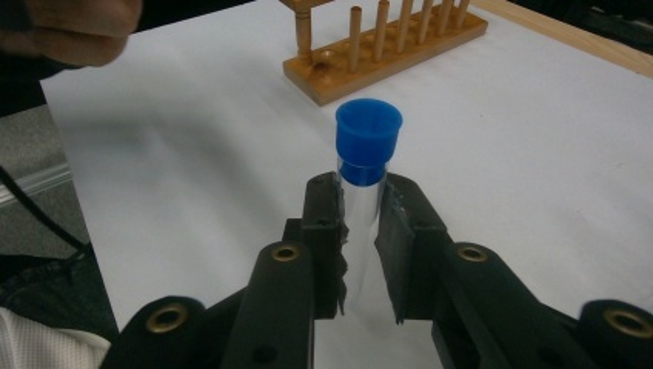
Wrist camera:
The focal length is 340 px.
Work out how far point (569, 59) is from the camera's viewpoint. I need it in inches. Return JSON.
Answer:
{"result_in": 14.2}
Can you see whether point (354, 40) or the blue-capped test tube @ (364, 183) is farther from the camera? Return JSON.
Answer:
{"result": "point (354, 40)"}
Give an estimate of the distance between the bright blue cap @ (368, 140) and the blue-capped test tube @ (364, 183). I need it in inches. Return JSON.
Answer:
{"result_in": 0.6}
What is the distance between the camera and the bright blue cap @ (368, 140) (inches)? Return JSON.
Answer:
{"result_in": 2.6}
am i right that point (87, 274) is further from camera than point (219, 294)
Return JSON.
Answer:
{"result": true}
